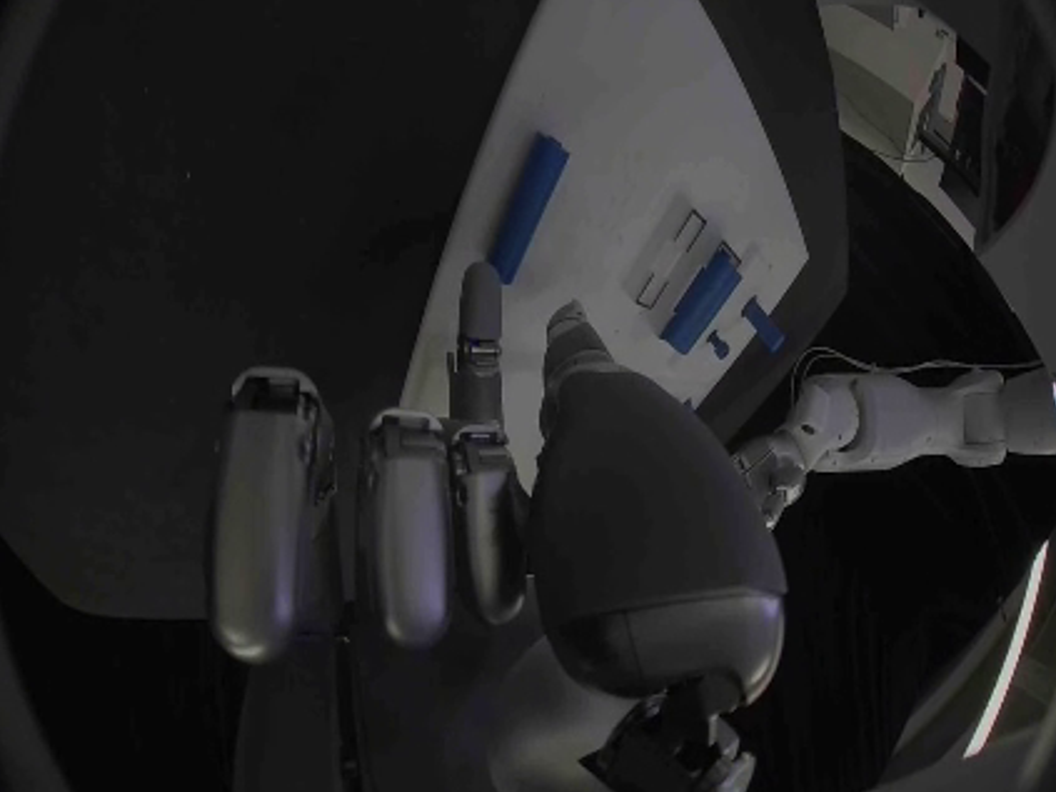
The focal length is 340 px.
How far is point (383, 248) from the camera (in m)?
0.125
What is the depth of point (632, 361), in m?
0.258
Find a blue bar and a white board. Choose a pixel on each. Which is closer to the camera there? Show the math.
Blue bar: pixel (715, 286), depth ~ 18.8 cm
White board: pixel (622, 63), depth ~ 11.2 cm
Compare the depths: 11.2 < 18.8
Closer: white board
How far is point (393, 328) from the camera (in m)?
0.151
